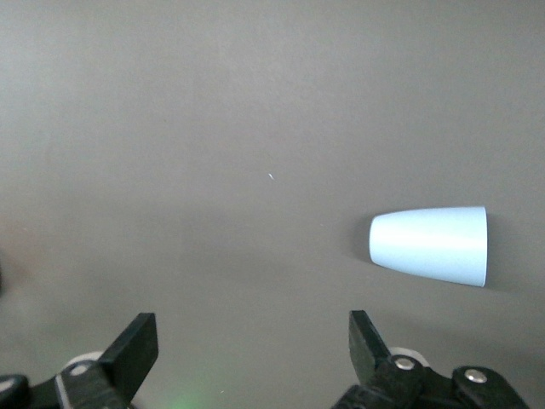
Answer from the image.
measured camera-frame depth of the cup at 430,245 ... 12.4 inches
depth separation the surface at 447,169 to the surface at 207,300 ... 5.8 inches
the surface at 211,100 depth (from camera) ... 18.1 inches
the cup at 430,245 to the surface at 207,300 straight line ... 13.1 inches
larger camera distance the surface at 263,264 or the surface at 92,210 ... The surface at 92,210
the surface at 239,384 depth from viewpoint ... 19.7 inches
